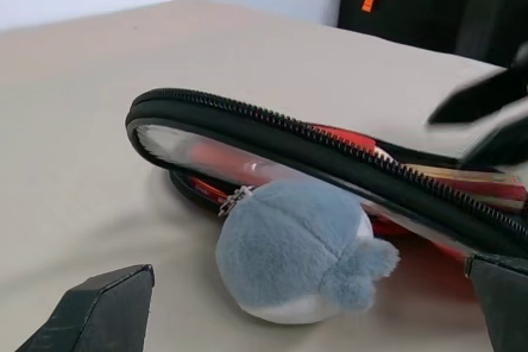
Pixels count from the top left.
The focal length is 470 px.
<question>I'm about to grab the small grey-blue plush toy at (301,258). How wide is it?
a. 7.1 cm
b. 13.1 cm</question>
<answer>a. 7.1 cm</answer>
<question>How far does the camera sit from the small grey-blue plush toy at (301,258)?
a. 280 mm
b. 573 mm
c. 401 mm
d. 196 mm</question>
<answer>d. 196 mm</answer>
